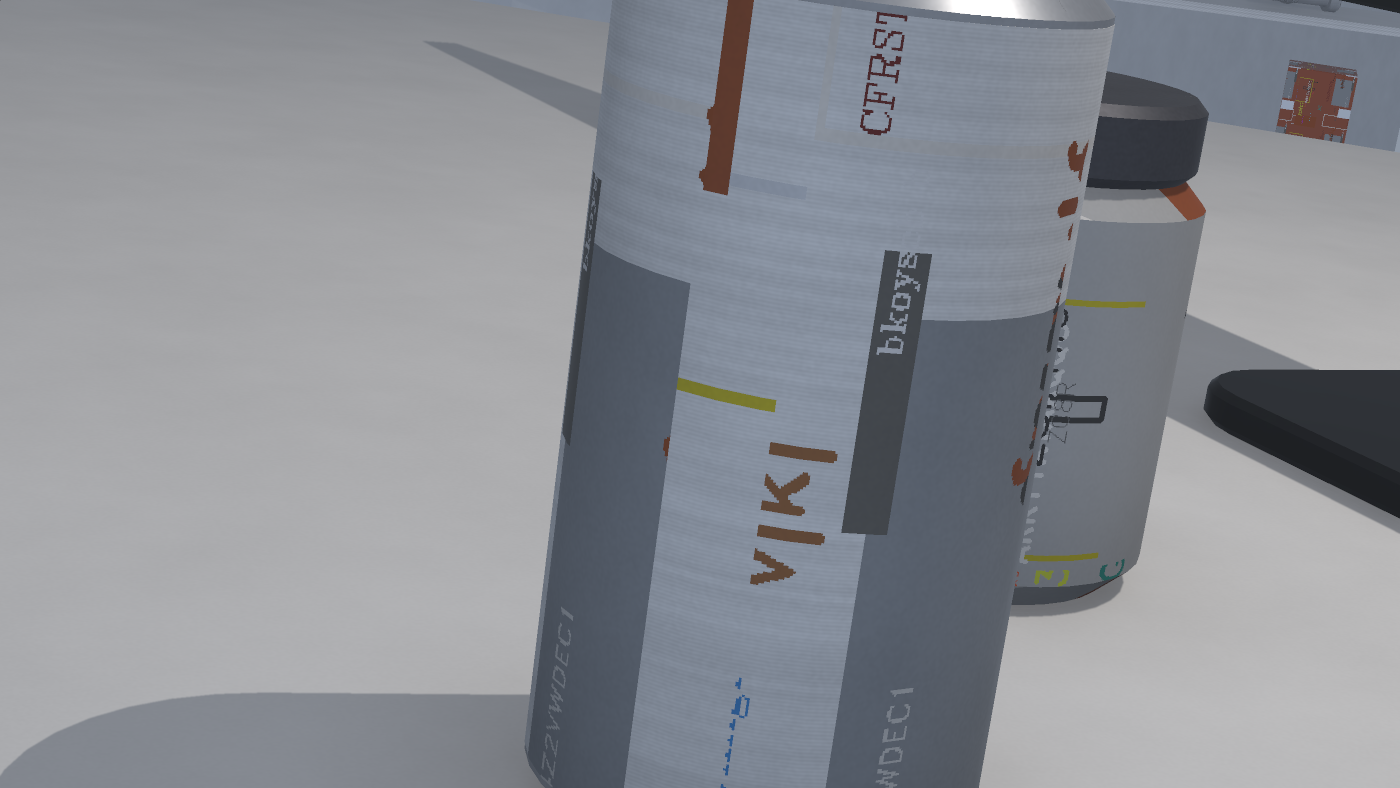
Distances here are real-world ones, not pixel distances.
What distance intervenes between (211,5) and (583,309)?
0.857 m

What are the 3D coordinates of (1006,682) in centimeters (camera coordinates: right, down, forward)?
(5.2, 4.9, 38.2)

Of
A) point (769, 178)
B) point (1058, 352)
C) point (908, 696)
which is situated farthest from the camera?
point (1058, 352)

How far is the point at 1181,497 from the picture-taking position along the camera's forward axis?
503 mm

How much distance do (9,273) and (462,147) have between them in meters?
0.276

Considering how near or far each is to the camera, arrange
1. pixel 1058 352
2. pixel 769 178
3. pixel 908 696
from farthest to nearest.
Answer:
1. pixel 1058 352
2. pixel 908 696
3. pixel 769 178

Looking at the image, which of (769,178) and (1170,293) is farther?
(1170,293)

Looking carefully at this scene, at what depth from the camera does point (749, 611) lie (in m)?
0.286

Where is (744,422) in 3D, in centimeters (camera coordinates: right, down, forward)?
(0.6, 0.4, 28.0)

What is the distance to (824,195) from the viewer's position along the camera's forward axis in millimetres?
271

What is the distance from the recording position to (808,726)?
0.290 metres

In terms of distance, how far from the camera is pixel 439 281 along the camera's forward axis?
0.609 meters

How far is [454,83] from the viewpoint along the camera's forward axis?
37.86 inches

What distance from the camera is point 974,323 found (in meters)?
0.281

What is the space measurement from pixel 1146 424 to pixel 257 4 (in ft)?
2.642

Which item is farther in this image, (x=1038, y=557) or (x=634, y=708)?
(x=1038, y=557)

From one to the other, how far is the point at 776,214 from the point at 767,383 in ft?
0.070

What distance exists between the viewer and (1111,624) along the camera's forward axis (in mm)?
417

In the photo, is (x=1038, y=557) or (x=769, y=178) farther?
(x=1038, y=557)

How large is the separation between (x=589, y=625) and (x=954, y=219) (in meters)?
0.074

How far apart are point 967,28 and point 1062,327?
13.9 centimetres

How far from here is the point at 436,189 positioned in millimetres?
732

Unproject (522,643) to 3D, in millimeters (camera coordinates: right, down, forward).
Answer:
(-29, 41, 371)
